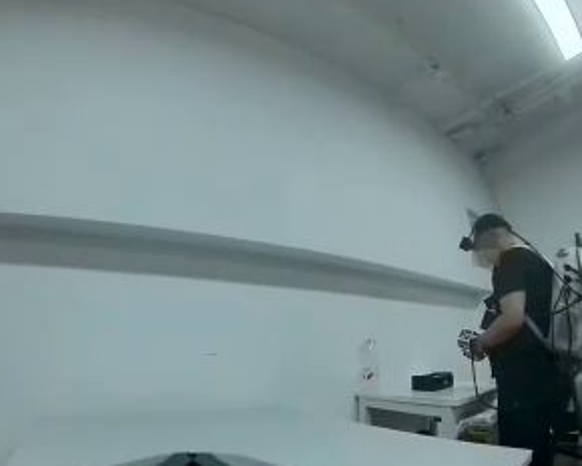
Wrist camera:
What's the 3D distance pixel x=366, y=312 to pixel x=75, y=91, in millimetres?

About 1849 mm

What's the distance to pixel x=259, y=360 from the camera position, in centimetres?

About 126.8 cm

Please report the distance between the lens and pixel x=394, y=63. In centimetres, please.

About 232.8 cm

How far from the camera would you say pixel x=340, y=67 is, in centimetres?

About 233.6 cm

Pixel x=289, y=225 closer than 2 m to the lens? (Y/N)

Y

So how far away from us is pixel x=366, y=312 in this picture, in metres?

About 1.762 m

